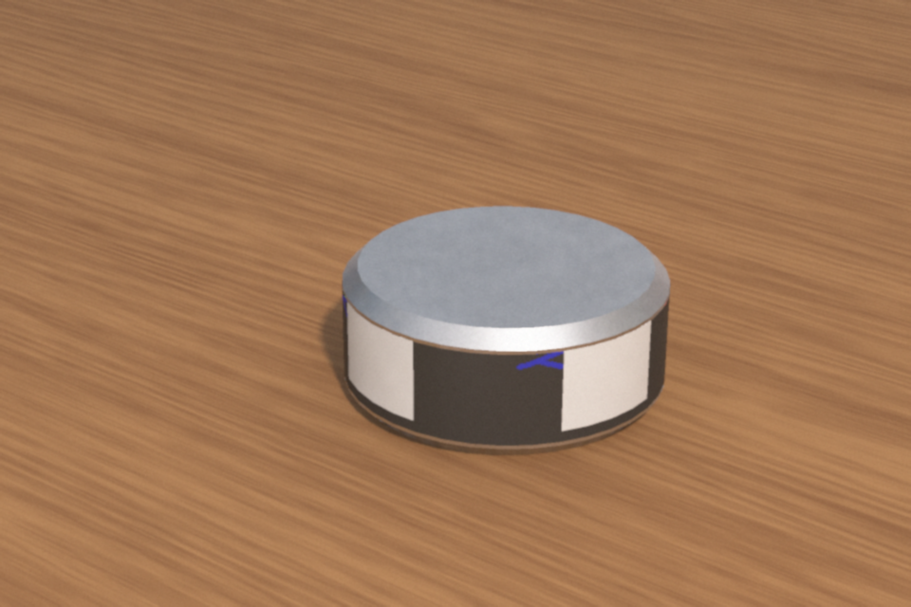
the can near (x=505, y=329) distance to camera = 45 cm.
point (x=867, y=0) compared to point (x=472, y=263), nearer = Point (x=472, y=263).
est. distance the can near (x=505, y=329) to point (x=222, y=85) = 30 cm.
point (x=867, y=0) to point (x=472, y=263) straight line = 41 cm.
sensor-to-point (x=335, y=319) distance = 54 cm.
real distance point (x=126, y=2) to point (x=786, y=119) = 30 cm.
